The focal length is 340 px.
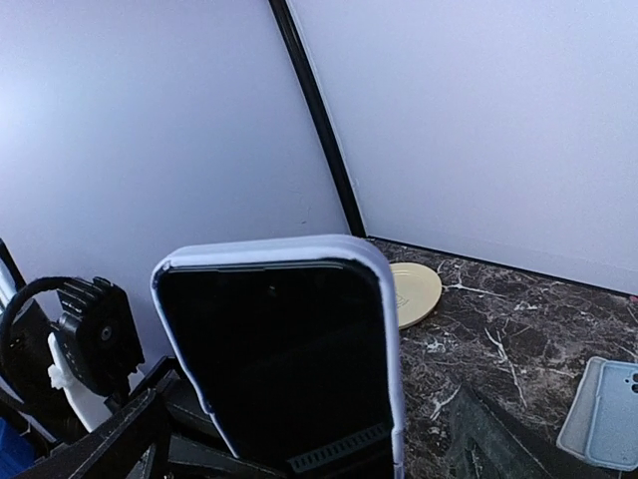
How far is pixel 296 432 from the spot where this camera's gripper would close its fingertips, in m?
0.035

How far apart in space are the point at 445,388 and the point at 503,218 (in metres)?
0.357

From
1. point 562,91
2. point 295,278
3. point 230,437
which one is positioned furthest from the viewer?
point 562,91

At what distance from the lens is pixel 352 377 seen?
10.3cm

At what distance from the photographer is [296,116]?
83.1 cm

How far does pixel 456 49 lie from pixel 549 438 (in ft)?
2.041

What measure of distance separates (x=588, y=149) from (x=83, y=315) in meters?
0.635

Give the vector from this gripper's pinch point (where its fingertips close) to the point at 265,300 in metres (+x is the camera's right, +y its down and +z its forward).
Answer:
(-0.013, -0.035, 0.004)

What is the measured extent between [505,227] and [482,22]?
388 mm

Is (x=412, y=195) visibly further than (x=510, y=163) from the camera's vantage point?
Yes

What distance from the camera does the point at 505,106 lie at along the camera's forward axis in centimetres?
49.1

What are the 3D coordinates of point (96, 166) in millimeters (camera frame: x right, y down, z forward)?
(-414, -144, 565)

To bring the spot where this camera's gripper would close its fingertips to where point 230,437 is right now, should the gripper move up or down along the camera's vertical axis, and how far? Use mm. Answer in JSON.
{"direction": "down", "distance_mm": 30}

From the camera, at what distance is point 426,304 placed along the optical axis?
0.602 m

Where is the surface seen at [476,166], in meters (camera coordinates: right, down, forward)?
(0.322, -0.144, 0.600)

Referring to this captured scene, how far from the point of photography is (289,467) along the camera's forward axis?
12.9 cm

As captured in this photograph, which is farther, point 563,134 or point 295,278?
point 563,134

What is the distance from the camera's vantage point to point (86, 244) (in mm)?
575

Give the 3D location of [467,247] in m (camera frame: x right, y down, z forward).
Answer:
(0.351, 0.017, 0.710)

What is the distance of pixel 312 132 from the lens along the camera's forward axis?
2.856ft

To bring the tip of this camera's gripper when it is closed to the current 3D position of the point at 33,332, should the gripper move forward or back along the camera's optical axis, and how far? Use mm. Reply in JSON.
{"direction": "forward", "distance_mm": 66}

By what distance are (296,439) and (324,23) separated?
2.694 ft

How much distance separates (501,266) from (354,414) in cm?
65.6

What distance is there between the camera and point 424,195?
0.741 meters

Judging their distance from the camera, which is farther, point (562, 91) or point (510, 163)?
point (510, 163)

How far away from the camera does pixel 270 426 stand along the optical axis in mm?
119

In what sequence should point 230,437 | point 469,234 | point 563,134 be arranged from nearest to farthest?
point 230,437 < point 563,134 < point 469,234
